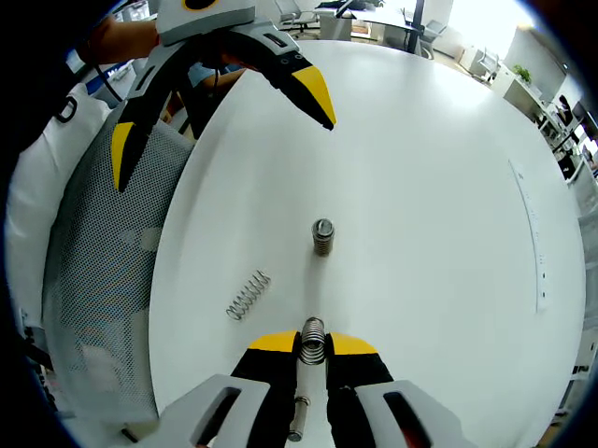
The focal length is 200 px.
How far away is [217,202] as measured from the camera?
0.208m

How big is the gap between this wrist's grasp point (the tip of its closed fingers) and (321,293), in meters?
0.051

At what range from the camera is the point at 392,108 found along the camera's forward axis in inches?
9.59

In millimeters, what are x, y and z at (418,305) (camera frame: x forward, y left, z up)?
(164, -108, -65)

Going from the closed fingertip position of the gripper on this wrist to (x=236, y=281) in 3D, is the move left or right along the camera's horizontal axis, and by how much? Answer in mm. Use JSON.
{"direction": "left", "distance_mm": 72}

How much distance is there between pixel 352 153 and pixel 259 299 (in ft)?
0.627

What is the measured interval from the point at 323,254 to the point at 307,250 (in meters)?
0.016

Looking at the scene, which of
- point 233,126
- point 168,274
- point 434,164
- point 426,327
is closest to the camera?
point 426,327

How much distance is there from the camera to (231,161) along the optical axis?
22.5cm

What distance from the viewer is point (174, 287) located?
18.2 centimetres

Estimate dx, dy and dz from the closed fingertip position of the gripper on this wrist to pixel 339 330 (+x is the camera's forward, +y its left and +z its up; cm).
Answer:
(3.8, -2.5, -2.1)

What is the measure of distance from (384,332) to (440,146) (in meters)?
0.262

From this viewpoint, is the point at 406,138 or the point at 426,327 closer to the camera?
the point at 426,327

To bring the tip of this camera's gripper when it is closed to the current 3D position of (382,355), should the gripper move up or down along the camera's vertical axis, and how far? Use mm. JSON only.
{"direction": "down", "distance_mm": 47}

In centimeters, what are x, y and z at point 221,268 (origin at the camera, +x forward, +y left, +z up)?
(18.6, 8.6, -3.0)

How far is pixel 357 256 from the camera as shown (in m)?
0.182

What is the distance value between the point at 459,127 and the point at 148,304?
57.2cm

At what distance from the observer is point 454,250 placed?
176mm

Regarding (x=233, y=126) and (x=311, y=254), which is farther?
(x=233, y=126)

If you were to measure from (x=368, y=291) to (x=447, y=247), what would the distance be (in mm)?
104

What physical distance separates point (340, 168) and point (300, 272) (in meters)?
0.122

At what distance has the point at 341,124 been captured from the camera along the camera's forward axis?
0.233 m

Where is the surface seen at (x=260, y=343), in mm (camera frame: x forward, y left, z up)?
(81, 22, -49)

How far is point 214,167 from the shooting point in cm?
22.4

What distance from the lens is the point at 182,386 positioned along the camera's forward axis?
0.147 meters

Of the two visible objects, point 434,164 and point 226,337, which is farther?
point 434,164

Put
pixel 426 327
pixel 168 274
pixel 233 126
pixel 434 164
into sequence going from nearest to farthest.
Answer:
pixel 426 327
pixel 168 274
pixel 434 164
pixel 233 126
